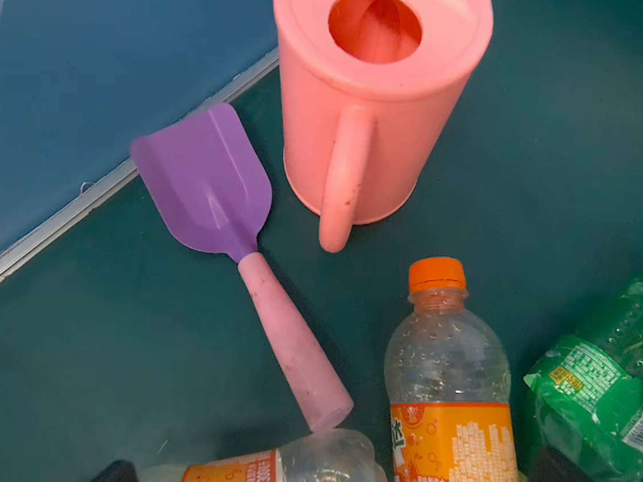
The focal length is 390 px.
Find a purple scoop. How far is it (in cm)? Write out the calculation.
Location: (199, 165)
Edge pixels: (177, 122), (244, 257)
Span in the image = √((244 − 177)² + (257 − 122)²) = 151 px
Real span ≈ 9.4 cm
Distance = focal length × real span / span in the image = 390 × 9.4 / 151 = 24.3 cm
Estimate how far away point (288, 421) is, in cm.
22.0
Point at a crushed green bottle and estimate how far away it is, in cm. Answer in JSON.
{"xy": [624, 381], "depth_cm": 20.3}
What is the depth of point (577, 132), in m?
0.298
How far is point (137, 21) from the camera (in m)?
0.238
